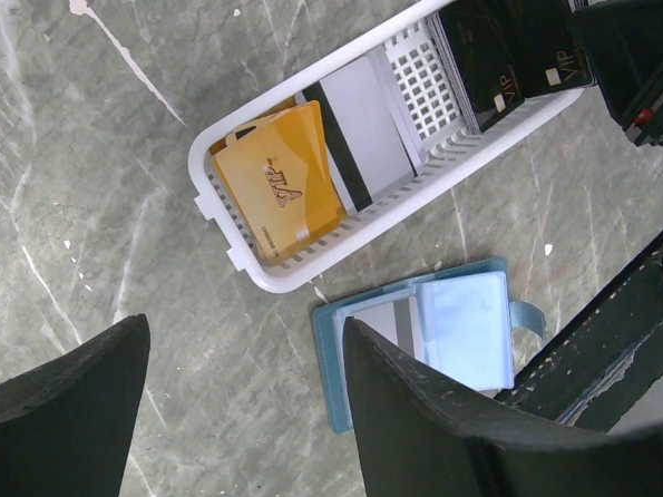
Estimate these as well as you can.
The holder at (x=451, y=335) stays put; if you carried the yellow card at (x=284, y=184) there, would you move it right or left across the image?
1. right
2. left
1
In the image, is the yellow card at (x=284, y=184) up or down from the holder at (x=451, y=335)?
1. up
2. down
1
